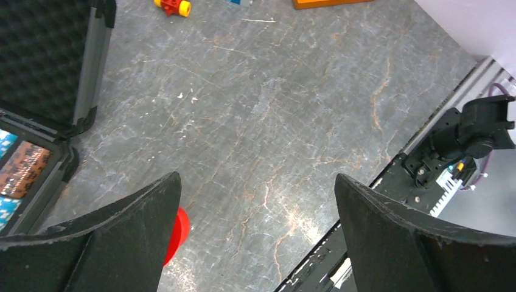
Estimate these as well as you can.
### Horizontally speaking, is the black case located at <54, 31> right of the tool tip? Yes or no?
No

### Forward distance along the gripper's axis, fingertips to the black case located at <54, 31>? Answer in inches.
Estimated 9.5 inches.

